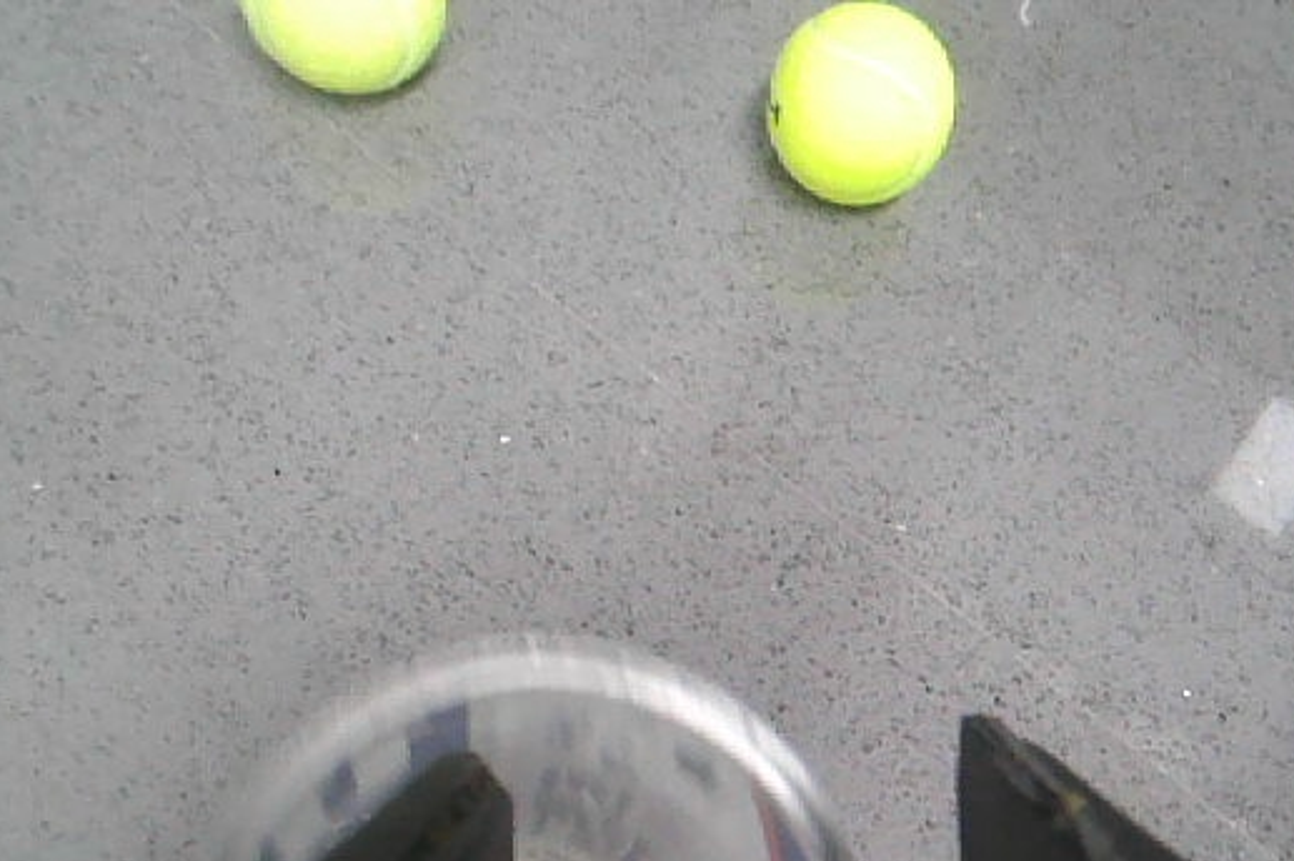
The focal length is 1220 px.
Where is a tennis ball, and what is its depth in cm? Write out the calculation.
Pixel: (356, 48)
Opposite edges: (261, 47), (436, 47)
Apparent size = 436 - 261 = 175 px
True size ~ 5.6 cm
Distance = focal length * true size / apparent size = 1220 * 5.6 / 175 = 39.0 cm
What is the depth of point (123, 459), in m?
0.366
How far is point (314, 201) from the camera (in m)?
0.415
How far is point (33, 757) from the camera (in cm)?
32.8
